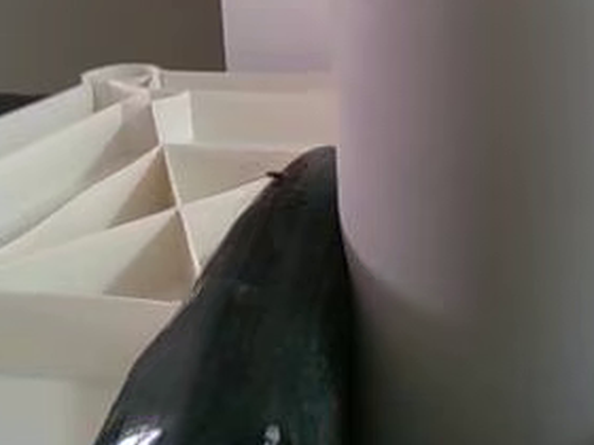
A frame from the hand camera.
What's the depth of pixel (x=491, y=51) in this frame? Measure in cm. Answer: About 5.6 cm
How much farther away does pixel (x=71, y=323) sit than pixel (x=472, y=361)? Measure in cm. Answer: About 22.3 cm
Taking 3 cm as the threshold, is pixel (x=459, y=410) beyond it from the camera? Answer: Yes
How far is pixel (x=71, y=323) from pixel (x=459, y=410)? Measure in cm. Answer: About 23.6 cm
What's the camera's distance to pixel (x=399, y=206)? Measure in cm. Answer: About 6.4 cm
